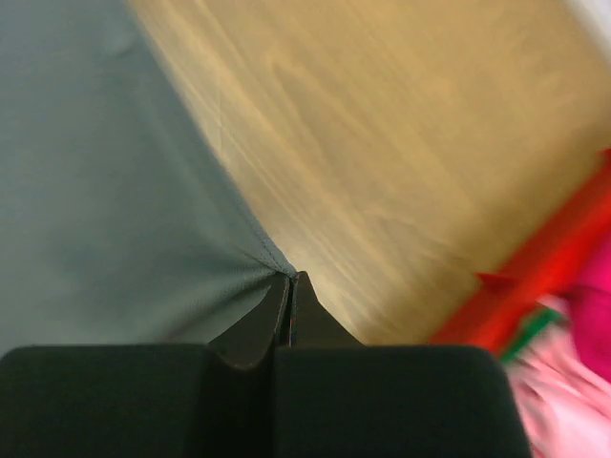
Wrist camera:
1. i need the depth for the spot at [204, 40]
Approximately 258 mm.
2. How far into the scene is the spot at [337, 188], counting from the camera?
Its depth is about 269 mm.
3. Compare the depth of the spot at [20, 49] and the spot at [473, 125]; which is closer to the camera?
That would be the spot at [20, 49].
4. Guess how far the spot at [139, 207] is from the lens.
It's 244 mm away.
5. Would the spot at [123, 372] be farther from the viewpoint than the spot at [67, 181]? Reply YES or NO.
NO
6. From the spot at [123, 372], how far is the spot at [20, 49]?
Somewhere around 292 mm.
